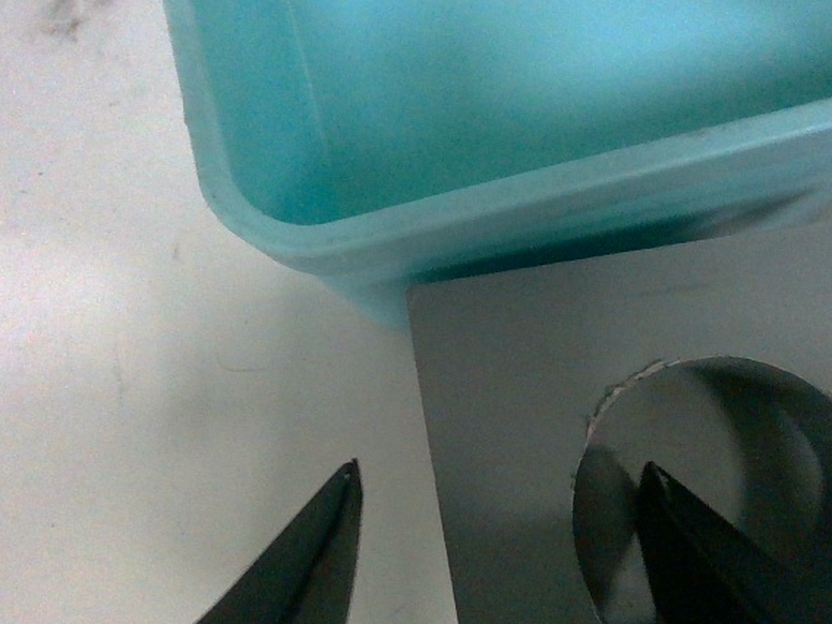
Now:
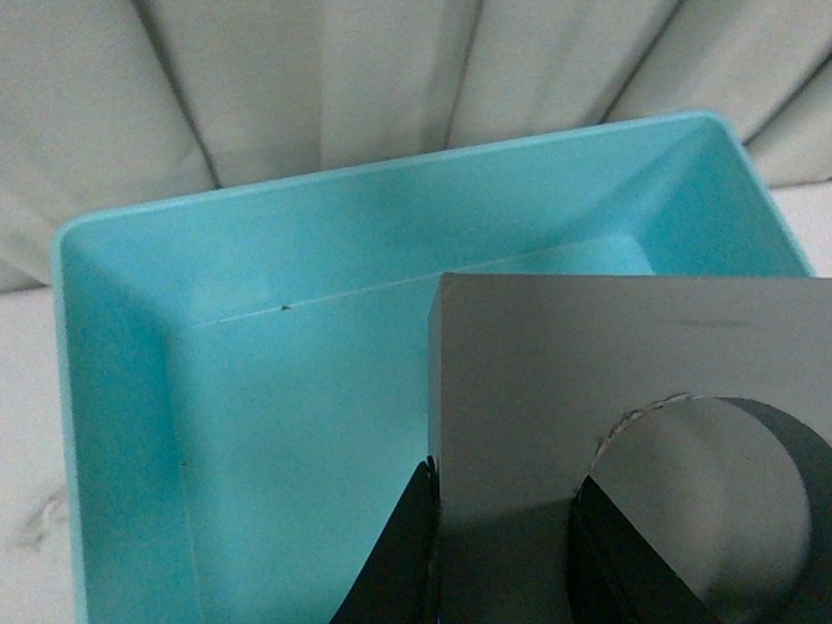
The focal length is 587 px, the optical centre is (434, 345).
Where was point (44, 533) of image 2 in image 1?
[80, 18]
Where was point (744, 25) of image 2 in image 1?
out of view
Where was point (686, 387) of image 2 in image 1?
moved
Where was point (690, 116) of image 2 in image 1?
out of view
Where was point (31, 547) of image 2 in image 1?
[64, 35]
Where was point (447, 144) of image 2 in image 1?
out of view
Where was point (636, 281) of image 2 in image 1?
moved
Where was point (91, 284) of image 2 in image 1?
out of view
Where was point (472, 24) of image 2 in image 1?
out of view
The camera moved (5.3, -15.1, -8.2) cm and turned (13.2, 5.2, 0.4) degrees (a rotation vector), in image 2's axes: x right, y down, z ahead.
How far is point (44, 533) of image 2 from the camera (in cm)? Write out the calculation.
In image 1: (80, 18)
Lens distortion: small
Without the rotation = (80, 18) rotated by (-13.2, -5.2, -0.4) degrees = (40, 167)
Parallax in y = 167 - 533 = -366 px
Pixels from centre = 167 - 345 = -178 px
Depth = (focal length * move down - pixels from centre * move ahead) / parallax = (587 * (-15.1) - (-178) * (-8.2)) / (-366) = (-8863.7 - 1459.6) / (-366) = -10323.3 / (-366) = 28.2 cm
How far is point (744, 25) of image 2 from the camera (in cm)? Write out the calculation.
In image 1: out of view, so can't triangulate
Depth ≈ 24.3 cm
